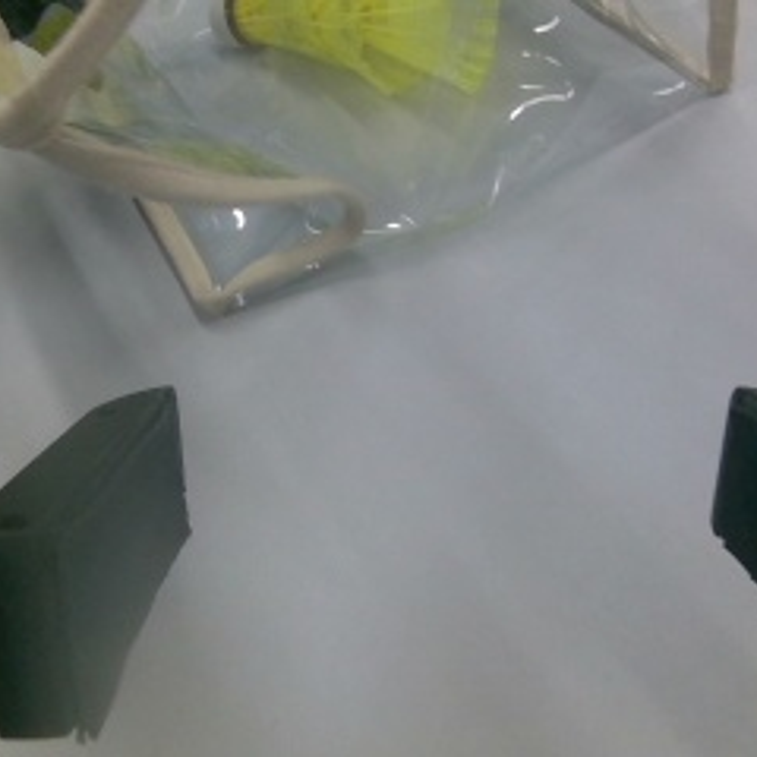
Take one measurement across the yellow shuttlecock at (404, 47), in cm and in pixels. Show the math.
Physical size: about 13.2 cm
Edges: (241, 47), (493, 47)
Apparent size = 493 - 241 = 252 px
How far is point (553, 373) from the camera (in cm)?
22.9
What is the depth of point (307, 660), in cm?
18.9
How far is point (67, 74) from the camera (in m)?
0.13
